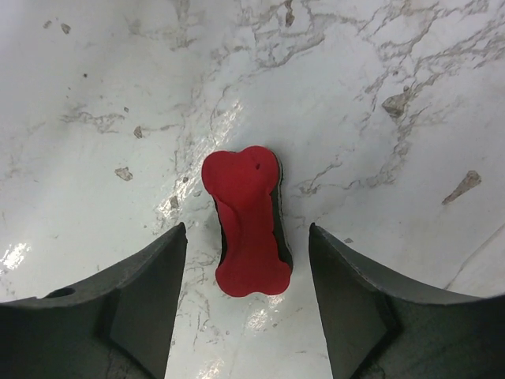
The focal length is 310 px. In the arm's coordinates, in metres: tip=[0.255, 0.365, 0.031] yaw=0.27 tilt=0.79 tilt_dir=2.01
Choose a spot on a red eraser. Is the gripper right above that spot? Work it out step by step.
Red eraser: at (242, 181)
Going straight down, the gripper lands at: (247, 233)
Error right in the picture ≈ -0.001 m
Error up in the picture ≈ 0.025 m
Picture right, in the arm's axes = (cos(yaw), sin(yaw)) = (cos(0.27), sin(0.27)) = (0.964, 0.267)
Picture up, in the arm's axes = (-sin(yaw), cos(yaw)) = (-0.267, 0.964)
Move = error right · picture right + error up · picture up = -0.001 · (0.964, 0.267) + 0.025 · (-0.267, 0.964) = (-0.008, 0.024) m
Target = tip + move = (0.255, 0.365) + (-0.008, 0.024) = (0.247, 0.389) m
Distance to move = √((-0.008)² + 0.024²) = 0.025 m
Lined up (within 0.02 m)? 0.025 ≥ 0.02, so no
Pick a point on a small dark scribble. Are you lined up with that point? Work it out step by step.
Small dark scribble: at (472, 179)
Going straight down, the gripper lands at: (247, 233)
Error right in the picture ≈ 0.106 m
Error up in the picture ≈ 0.025 m
Picture right, in the arm's axes = (cos(yaw), sin(yaw)) = (cos(0.27), sin(0.27)) = (0.964, 0.267)
Picture up, in the arm's axes = (-sin(yaw), cos(yaw)) = (-0.267, 0.964)
Move = error right · picture right + error up · picture up = 0.106 · (0.964, 0.267) + 0.025 · (-0.267, 0.964) = (0.096, 0.052) m
Target = tip + move = (0.255, 0.365) + (0.096, 0.052) = (0.351, 0.417) m
Distance to move = √(0.096² + 0.052²) = 0.109 m
Lined up (within 0.02 m)? 0.109 ≥ 0.02, so no
